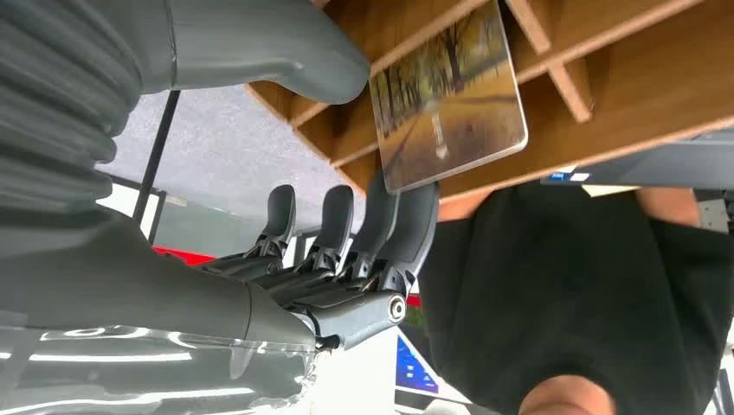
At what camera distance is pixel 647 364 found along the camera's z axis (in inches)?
16.68

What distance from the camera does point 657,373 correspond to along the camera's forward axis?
419 mm

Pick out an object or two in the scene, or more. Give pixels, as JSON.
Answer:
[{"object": "card", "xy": [450, 94]}]
